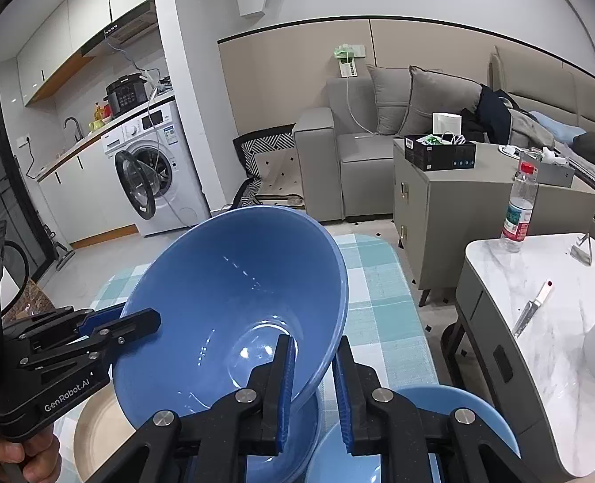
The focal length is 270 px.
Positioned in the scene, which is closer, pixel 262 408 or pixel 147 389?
pixel 262 408

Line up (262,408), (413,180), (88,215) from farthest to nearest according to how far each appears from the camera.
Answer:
(88,215) > (413,180) > (262,408)

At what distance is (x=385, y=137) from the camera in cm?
146.4

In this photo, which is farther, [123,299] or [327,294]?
[123,299]

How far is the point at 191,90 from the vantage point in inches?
49.90

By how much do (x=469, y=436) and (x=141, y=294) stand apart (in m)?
0.22

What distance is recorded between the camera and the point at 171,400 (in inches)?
5.74

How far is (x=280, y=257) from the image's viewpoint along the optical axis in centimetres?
19.3

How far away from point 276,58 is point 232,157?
30.94 inches

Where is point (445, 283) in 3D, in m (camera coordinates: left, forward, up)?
(-0.472, 0.767, -0.123)

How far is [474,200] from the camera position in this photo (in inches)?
23.53

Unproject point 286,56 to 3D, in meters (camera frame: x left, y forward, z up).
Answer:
(0.092, 1.563, 1.294)

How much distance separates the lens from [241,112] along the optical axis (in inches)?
72.26

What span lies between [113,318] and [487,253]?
70.8 centimetres

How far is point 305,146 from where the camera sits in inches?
46.44

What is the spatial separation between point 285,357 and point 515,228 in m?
0.66

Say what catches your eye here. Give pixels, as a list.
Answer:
- cream round plate [95, 432]
- white marble-topped side table [564, 325]

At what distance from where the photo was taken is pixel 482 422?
0.05 metres
